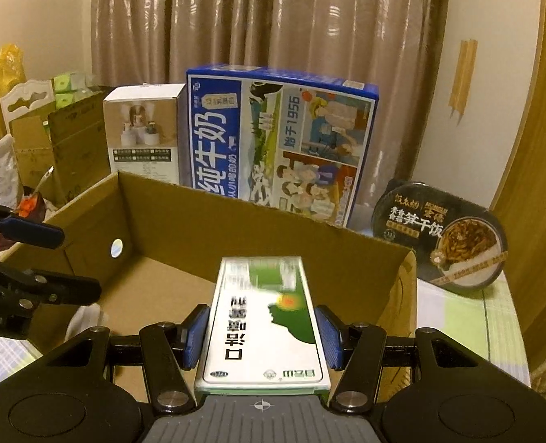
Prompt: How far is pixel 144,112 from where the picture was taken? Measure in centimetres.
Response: Roughly 44.0cm from the viewpoint.

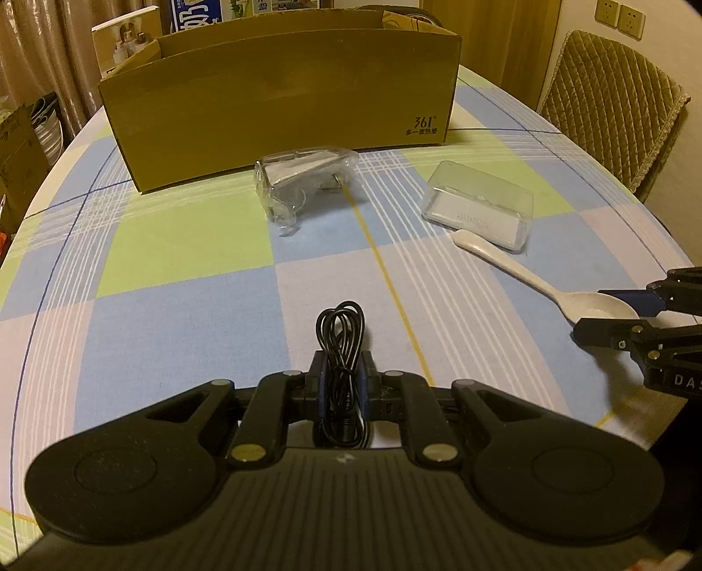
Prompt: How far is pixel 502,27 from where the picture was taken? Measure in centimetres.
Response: Roughly 61.8cm from the viewpoint.

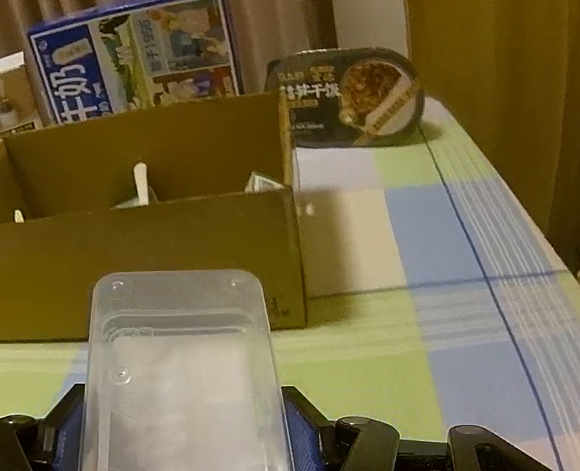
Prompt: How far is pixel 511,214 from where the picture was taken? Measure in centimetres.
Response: Roughly 53.2cm from the viewpoint.

